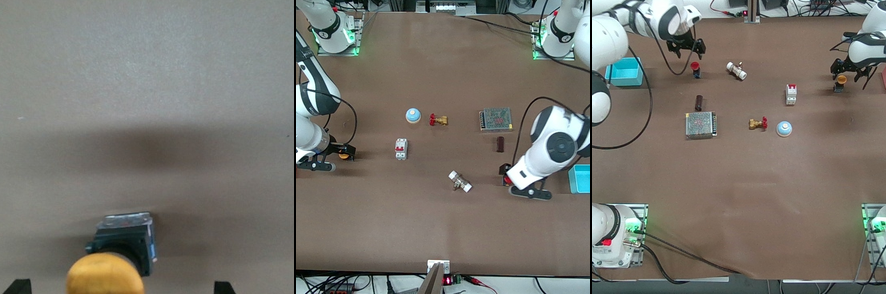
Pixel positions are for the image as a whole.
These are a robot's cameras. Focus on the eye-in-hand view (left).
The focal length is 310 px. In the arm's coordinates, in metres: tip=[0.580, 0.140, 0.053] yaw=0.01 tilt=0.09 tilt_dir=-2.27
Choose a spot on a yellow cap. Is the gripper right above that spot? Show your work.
Yellow cap: at (105, 290)
Where the gripper would land: (125, 289)
Gap right in the image ≈ -0.006 m
Gap up in the image ≈ 0.012 m
Image right, in the arm's axes = (cos(yaw), sin(yaw)) = (cos(0.01), sin(0.01)) = (1.000, 0.010)
Image up, in the arm's axes = (-sin(yaw), cos(yaw)) = (-0.010, 1.000)
Move = gap right × image right + gap up × image up = -0.006 × (1.000, 0.010) + 0.012 × (-0.010, 1.000) = (-0.006, 0.012) m
Target = tip + move = (0.580, 0.140) + (-0.006, 0.012) = (0.574, 0.152) m
Length of the move = √((-0.006)² + 0.012²) = 0.013 m
Lined up (within 0.02 m)? 0.013 < 0.02, so yes
